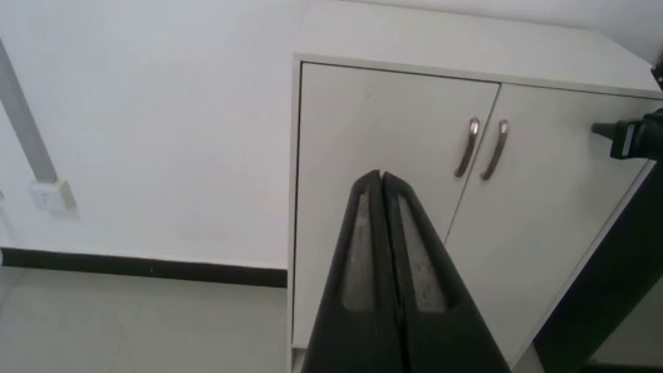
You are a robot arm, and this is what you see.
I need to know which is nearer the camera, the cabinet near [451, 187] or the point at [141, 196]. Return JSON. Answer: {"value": "cabinet near [451, 187]"}
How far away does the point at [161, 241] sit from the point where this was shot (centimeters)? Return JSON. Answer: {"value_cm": 104.5}
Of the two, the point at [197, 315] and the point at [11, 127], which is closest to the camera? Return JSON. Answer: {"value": "point at [11, 127]"}
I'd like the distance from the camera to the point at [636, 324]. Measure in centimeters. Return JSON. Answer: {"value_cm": 76.2}
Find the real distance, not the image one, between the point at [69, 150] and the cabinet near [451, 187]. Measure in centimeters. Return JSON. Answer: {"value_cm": 79.3}
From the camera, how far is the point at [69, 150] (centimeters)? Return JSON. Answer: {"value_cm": 89.3}
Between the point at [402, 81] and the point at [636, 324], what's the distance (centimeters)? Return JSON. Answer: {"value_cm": 69.8}
